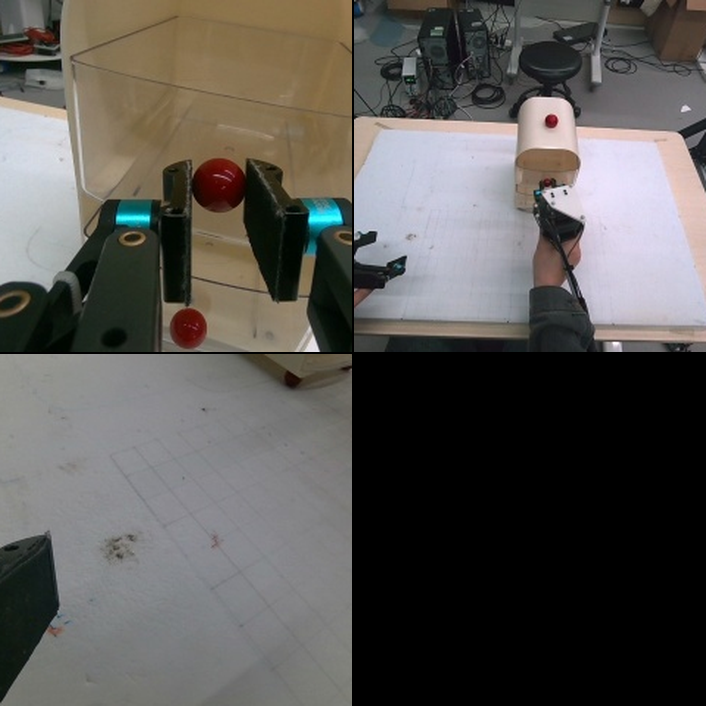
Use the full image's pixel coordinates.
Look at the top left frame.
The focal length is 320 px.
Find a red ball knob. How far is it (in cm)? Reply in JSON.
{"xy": [217, 184], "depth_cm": 10.0}
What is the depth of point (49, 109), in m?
0.465
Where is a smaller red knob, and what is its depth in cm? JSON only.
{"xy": [189, 328], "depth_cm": 14.2}
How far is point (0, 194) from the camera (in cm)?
29.4
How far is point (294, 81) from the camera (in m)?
0.247
